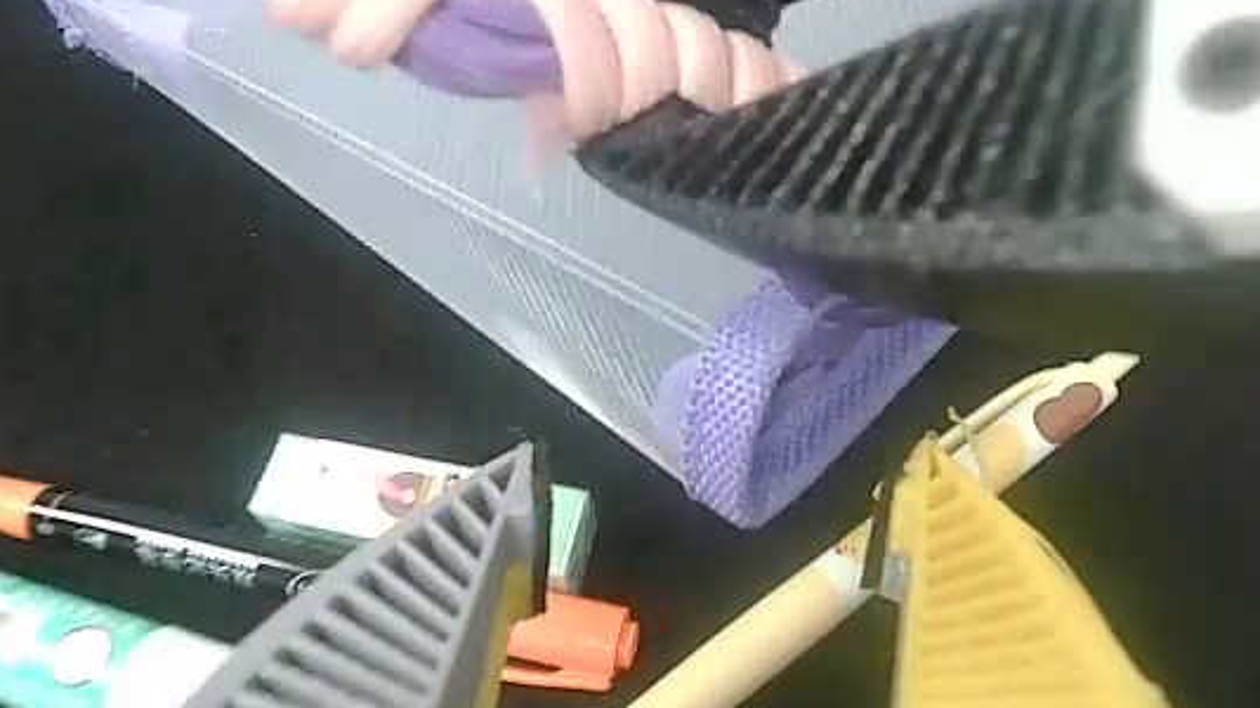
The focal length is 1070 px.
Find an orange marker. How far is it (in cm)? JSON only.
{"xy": [586, 638], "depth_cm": 17.6}
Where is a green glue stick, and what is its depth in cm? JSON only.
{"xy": [60, 659], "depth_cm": 17.6}
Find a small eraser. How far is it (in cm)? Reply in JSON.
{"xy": [333, 489], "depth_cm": 20.2}
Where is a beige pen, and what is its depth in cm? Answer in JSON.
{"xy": [1037, 414], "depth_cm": 19.2}
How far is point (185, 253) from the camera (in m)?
0.260
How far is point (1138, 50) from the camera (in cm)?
6.3
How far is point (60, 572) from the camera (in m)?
0.202
